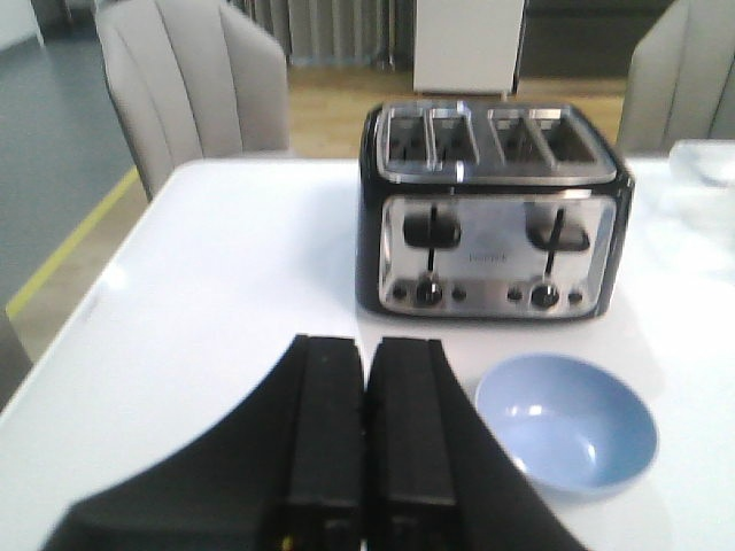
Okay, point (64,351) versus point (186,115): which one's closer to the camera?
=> point (64,351)
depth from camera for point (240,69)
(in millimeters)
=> 1595 mm
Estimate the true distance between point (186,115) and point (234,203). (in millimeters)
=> 869 mm
